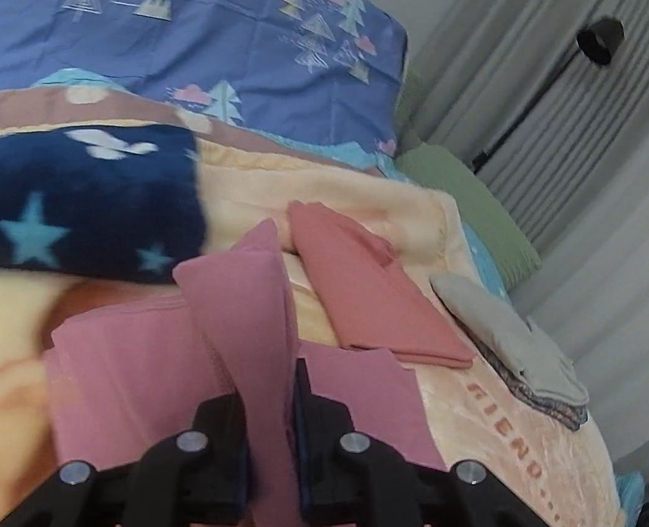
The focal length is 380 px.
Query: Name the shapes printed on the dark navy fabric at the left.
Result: It has light blue stars and a whitish, cloud-like shape printed on it.
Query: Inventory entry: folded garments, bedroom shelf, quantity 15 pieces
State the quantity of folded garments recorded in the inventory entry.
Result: The entry records 15 pieces.
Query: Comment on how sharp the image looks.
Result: The image is somewhat soft, with fine details slightly blurred.
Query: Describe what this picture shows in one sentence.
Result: A black two-jawed gripper holds a piece of pink fabric over a bed covered with blankets, with other folded fabric items lying nearby and grey curtains behind.
Query: Could you work out the distance between pixel x=530, y=268 and pixel x=33, y=388, in inches? Round it. Say it as you would aloud.
Result: forty-two inches
